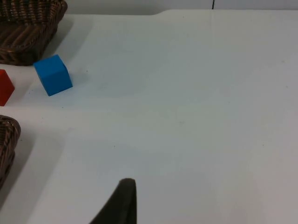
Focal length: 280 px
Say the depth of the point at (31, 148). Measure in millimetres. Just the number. 472
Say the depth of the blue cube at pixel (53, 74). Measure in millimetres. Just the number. 521
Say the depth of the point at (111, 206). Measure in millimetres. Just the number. 90
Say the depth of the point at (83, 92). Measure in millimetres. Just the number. 552
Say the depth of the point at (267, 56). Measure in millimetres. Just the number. 597
